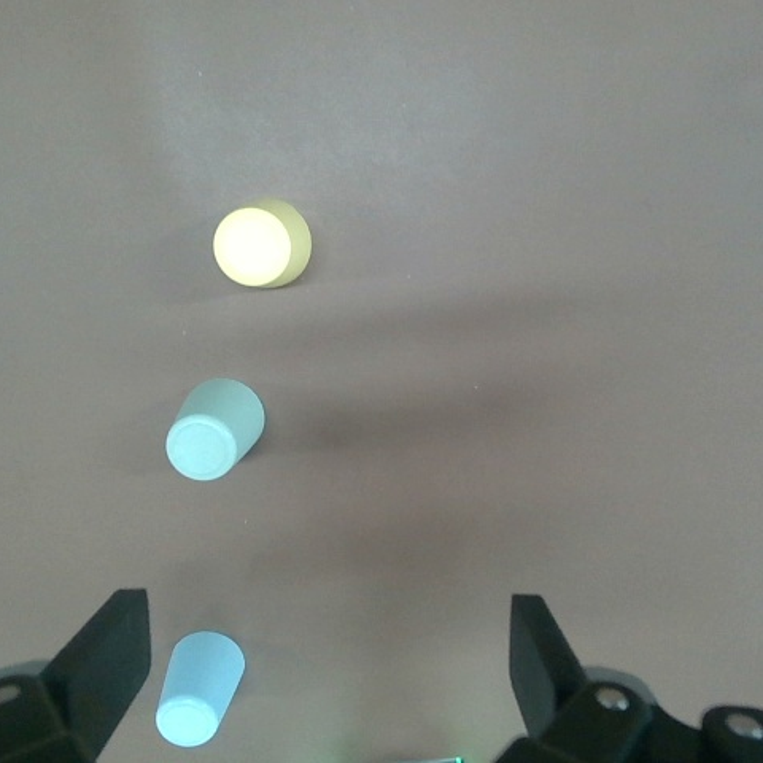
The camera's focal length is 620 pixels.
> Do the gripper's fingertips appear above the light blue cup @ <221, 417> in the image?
no
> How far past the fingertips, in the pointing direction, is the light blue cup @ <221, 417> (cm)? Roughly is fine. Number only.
33
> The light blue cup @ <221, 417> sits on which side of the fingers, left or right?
left
